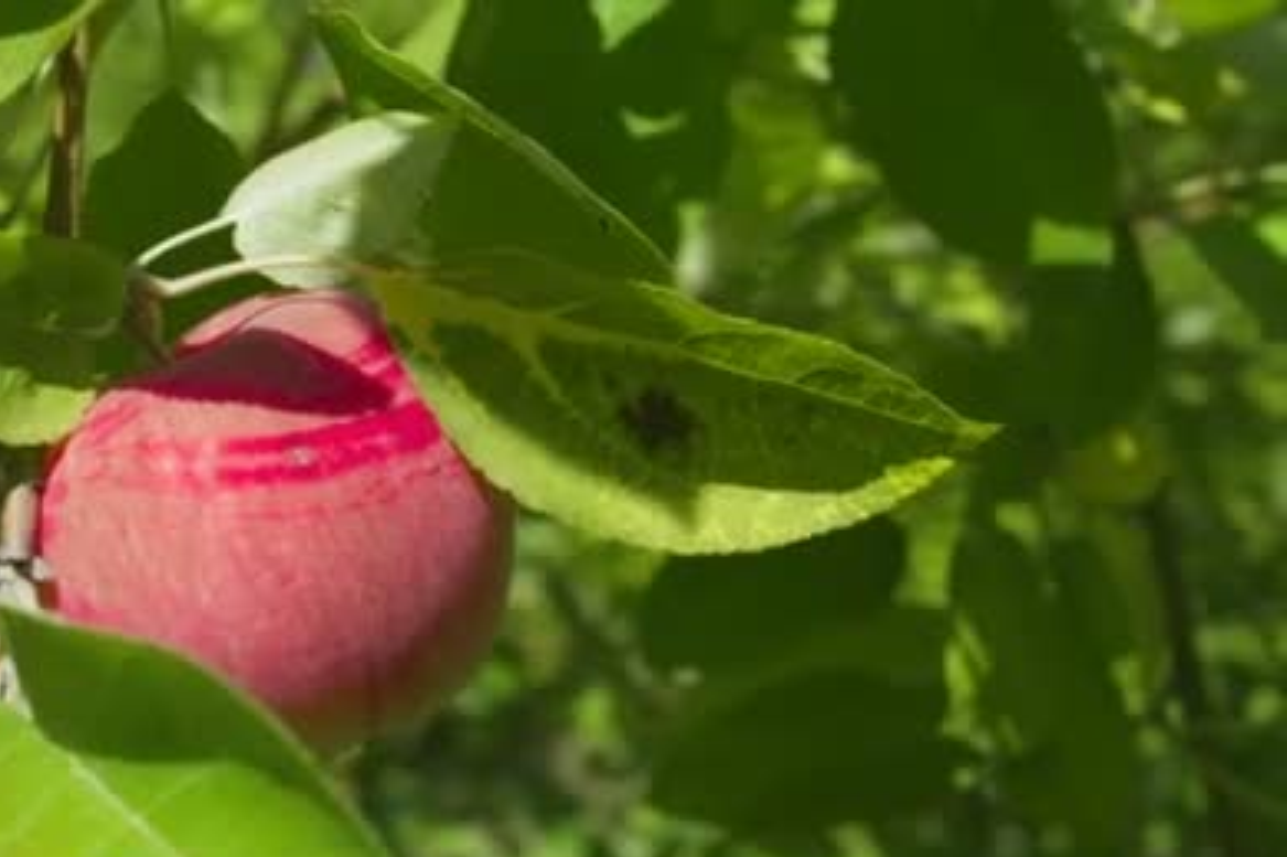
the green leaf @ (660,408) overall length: 8.5cm
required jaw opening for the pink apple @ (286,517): 6.9cm
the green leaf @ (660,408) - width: 3.7cm
